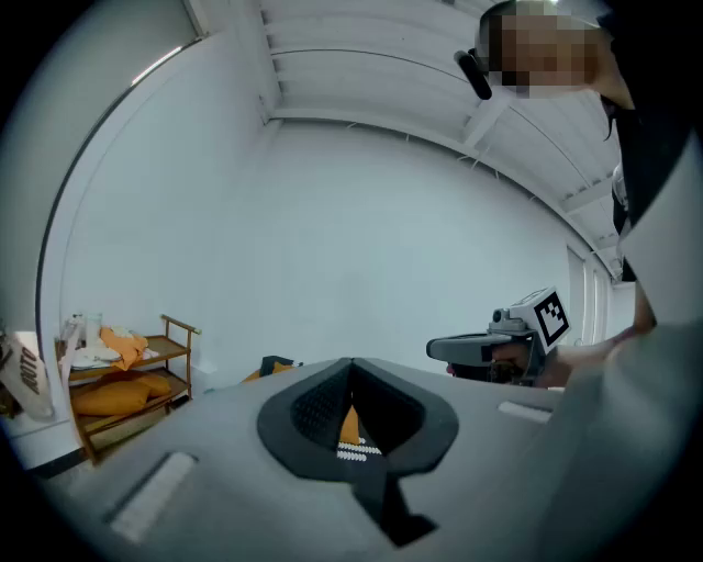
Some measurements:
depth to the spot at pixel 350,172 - 130.6 cm
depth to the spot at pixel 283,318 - 108.3 cm
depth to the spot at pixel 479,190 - 141.4 cm
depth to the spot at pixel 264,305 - 108.5 cm
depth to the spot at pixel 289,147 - 131.1 cm
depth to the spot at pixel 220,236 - 110.1 cm
